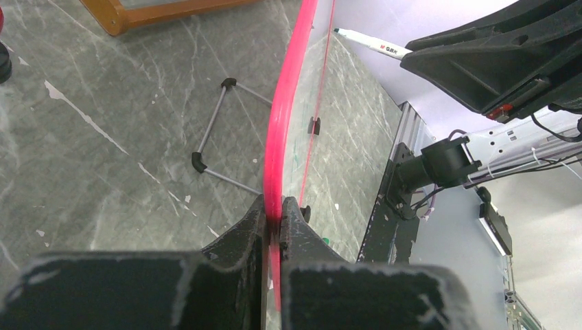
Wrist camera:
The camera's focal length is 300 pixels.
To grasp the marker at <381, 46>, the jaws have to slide right.
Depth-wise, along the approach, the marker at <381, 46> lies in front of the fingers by 155 millimeters.
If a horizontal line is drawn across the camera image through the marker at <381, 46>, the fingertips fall below it.
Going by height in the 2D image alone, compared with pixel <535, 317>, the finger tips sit higher.
